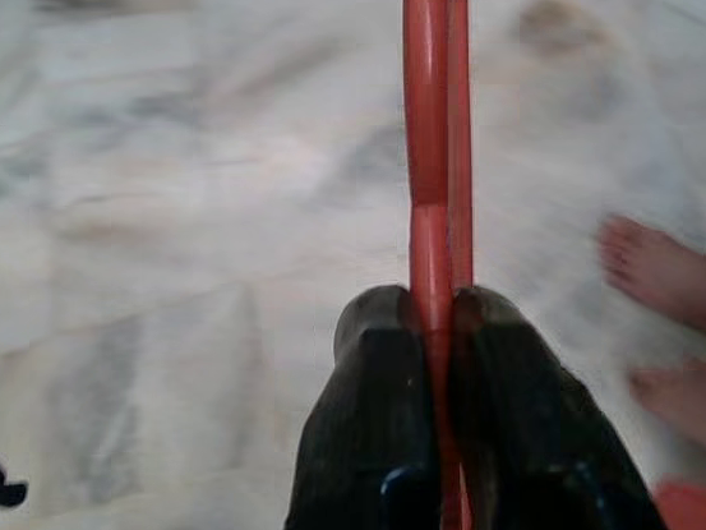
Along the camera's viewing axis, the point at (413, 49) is 8.9 cm out.
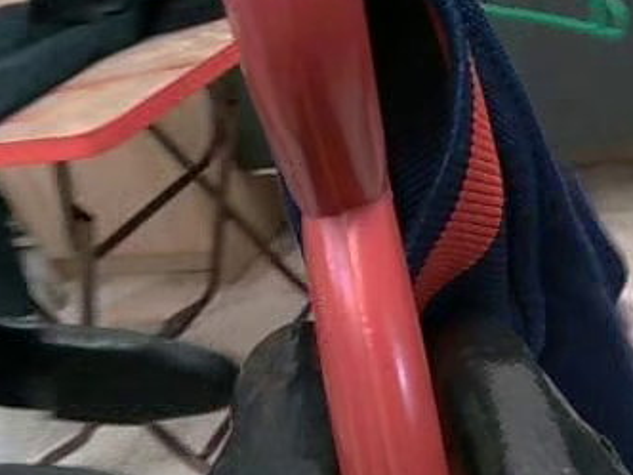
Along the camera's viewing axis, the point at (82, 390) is 21.5 cm out.
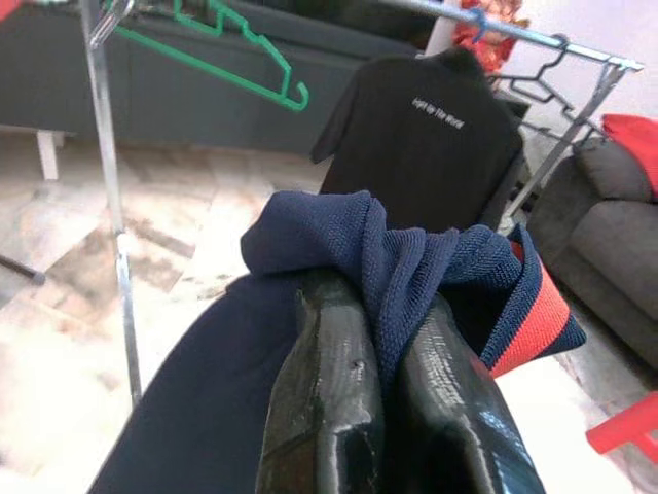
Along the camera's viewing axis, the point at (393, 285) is 7.1 cm out.
